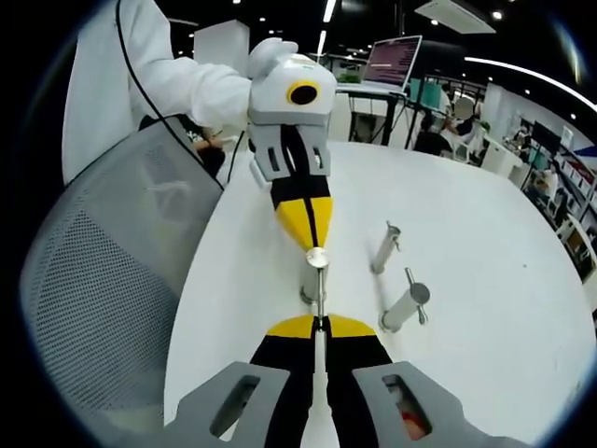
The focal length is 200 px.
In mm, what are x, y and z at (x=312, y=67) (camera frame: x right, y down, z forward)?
(0, -129, 120)

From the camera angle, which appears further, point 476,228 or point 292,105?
point 476,228

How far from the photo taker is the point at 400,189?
364 millimetres

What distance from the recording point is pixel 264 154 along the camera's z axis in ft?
0.529

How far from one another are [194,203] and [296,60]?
0.808 ft

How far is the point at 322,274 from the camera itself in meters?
0.151

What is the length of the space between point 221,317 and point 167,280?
10.7 centimetres

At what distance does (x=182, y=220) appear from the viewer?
0.243 metres

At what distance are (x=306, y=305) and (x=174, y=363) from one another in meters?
0.152

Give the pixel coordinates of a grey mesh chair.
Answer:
(104, 281)

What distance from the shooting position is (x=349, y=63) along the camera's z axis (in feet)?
12.412

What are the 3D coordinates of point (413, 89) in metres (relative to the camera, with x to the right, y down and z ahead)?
(0.964, -1.317, 1.336)

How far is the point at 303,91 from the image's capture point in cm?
13.1

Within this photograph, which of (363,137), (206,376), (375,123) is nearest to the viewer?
(206,376)

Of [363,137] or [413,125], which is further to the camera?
[363,137]

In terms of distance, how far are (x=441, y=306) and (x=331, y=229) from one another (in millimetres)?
178

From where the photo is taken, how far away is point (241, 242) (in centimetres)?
24.4

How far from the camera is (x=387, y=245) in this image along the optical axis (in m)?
0.189
